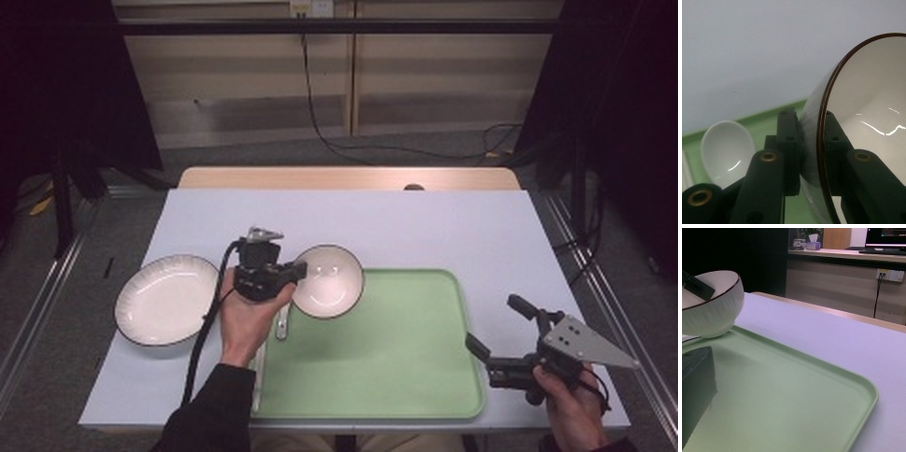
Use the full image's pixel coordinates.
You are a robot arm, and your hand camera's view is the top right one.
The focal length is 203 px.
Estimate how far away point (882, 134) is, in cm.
14.2
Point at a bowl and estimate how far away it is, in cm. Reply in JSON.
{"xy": [895, 126], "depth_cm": 13.9}
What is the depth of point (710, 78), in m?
0.221
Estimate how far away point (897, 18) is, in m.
0.392
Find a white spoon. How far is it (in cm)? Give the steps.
Position in the image: (724, 151)
Opposite edges: (703, 163), (752, 139)
Apparent size = sqrt((752 - 703)**2 + (163 - 139)**2) = 55 px
Actual size ~ 4.5 cm
Depth = focal length * actual size / apparent size = 203 * 4.5 / 55 = 16.6 cm
